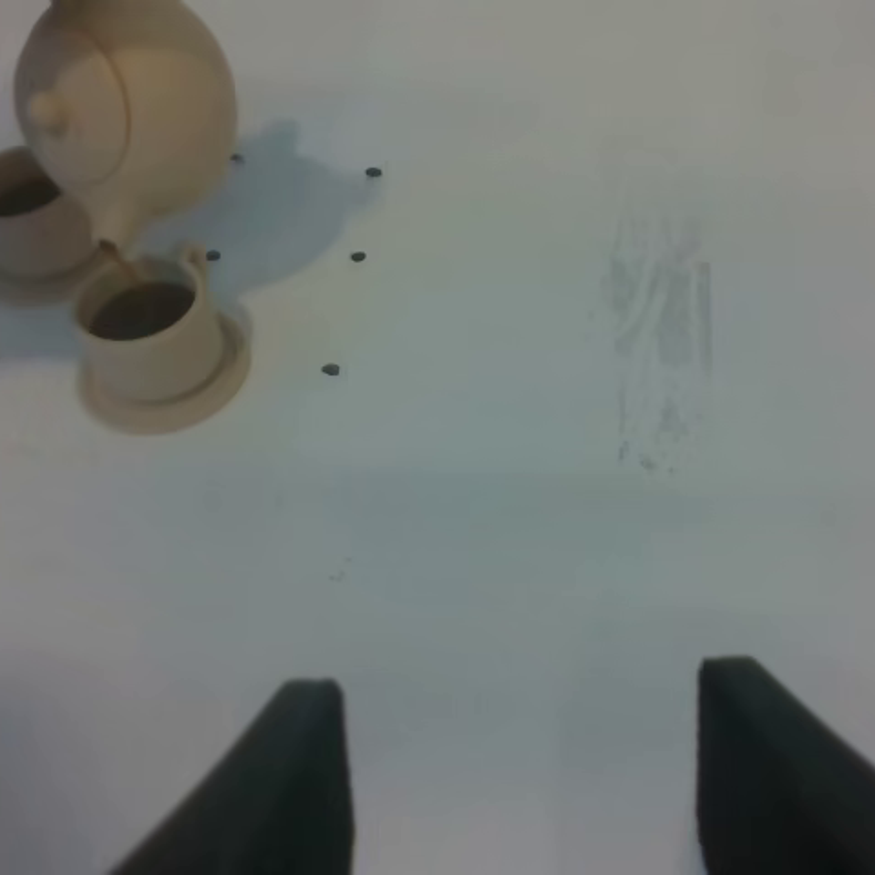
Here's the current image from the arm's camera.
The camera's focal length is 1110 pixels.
How far does the hand have to reach forward to get level with the teapot?
(A) 19 centimeters (B) 33 centimeters
-> (B)
hmm, the teapot... left of my hand or right?
(A) right (B) left
-> (B)
